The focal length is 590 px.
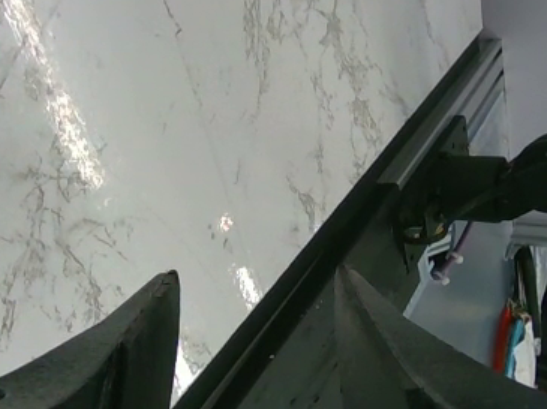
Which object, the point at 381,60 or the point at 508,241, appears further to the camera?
the point at 508,241

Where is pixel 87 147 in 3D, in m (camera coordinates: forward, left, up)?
(0.236, 0.075, 0.023)

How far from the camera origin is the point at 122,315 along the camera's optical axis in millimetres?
110

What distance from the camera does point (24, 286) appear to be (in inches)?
8.52

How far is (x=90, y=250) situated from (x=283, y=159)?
0.497 ft

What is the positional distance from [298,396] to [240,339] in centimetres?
7.7

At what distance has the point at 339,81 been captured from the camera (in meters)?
0.411

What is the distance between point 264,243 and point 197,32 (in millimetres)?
128

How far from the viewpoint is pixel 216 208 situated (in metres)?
0.309

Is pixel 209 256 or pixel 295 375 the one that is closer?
pixel 209 256

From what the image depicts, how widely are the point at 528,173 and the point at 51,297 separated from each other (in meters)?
0.401

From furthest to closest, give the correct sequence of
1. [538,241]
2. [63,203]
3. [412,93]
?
1. [538,241]
2. [412,93]
3. [63,203]

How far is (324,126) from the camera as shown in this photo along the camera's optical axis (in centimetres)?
39.9

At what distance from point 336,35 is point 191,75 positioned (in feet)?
0.509

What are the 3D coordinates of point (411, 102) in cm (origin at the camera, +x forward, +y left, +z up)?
(52.8, -12.3, 9.1)

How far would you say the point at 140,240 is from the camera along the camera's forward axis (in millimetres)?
264

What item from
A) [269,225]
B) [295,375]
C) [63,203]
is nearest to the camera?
[63,203]

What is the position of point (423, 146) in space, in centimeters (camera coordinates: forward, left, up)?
(54.1, -13.7, 5.3)

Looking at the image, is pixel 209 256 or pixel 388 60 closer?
pixel 209 256

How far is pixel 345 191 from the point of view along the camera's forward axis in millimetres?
433

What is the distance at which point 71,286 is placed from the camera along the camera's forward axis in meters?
0.234

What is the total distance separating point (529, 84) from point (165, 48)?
0.652m

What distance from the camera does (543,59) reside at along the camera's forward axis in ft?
2.488
